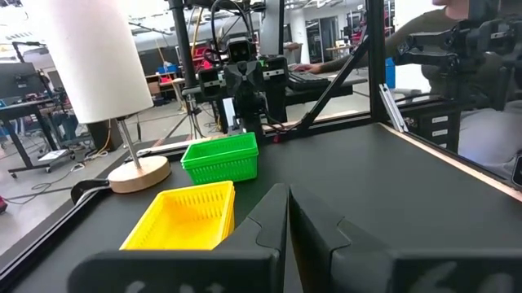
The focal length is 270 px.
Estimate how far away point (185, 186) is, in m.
0.563
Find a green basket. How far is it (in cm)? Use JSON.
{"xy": [220, 159], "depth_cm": 50.5}
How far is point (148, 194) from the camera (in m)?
0.518
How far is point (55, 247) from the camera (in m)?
0.413
